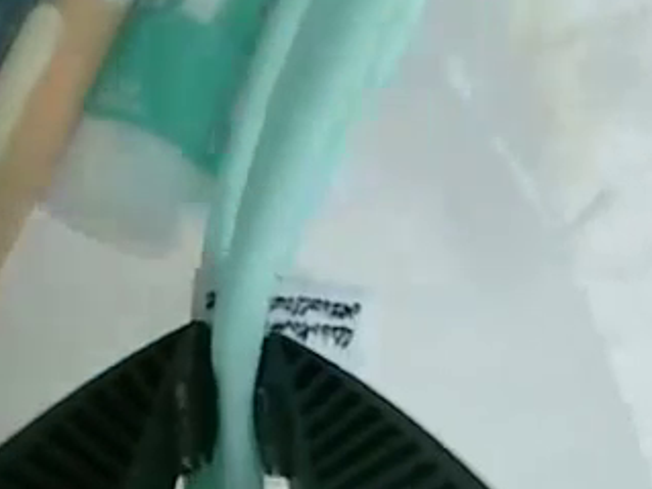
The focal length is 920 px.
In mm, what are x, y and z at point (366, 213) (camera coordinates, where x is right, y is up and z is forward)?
(10, 8, 226)

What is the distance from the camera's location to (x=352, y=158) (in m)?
0.220

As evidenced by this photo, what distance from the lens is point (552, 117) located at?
218 millimetres

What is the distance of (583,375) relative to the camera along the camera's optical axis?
24.8 centimetres

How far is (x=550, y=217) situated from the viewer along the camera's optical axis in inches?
9.01

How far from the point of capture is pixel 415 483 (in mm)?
102

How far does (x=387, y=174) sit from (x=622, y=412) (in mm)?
94

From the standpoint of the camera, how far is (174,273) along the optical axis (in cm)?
22.5

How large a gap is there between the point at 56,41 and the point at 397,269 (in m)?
0.108

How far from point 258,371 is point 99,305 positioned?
0.103 m

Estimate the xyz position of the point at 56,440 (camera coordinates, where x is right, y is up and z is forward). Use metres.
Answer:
(-0.032, -0.024, 0.110)

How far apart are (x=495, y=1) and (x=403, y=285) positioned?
0.238 ft

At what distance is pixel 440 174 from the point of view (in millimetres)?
223

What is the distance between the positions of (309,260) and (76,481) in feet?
0.432

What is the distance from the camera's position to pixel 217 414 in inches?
5.40

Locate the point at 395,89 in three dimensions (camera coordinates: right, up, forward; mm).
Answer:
(16, 36, 213)

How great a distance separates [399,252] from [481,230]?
21 millimetres

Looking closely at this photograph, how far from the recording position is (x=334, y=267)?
0.758ft
